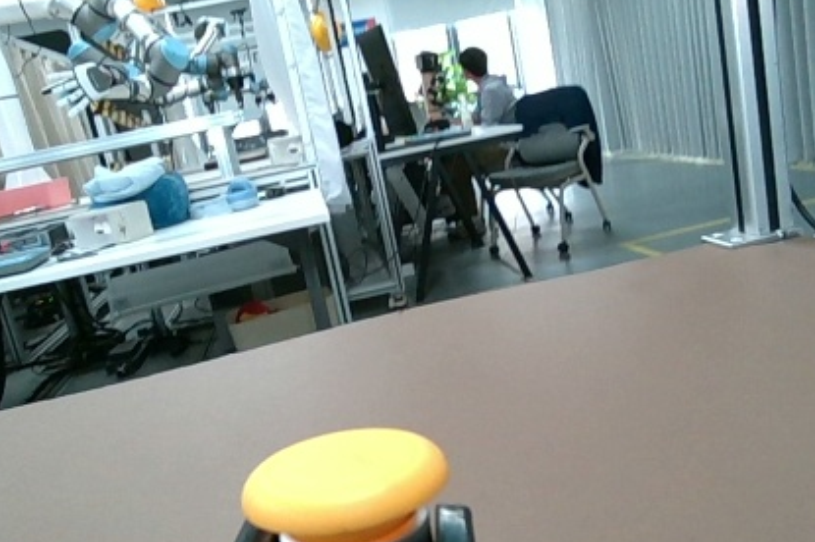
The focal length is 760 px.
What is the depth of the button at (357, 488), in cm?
12.7
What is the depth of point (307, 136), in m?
2.427
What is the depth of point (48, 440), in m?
0.533
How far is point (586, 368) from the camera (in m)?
0.471
